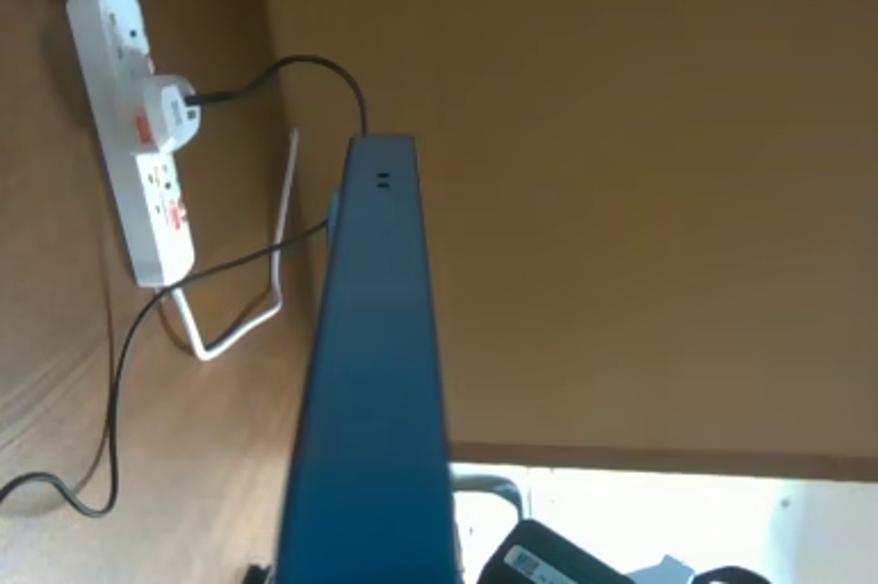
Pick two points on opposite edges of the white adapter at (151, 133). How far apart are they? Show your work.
Actual size ≈ 6.9 cm
Edge pixels: (101, 145), (199, 122)
Size in pixels = √((199 − 101)² + (145 − 122)²) = 101 px
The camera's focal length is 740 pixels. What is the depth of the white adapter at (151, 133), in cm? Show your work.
Distance = focal length × actual size / size in pixels = 740 × 6.9 / 101 = 50.6 cm
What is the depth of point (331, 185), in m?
0.92
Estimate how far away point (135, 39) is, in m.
0.52
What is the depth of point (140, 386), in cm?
55.7
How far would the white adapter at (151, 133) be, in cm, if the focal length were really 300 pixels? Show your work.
Distance = focal length × actual size / size in pixels = 300 × 6.9 / 101 = 20.5 cm
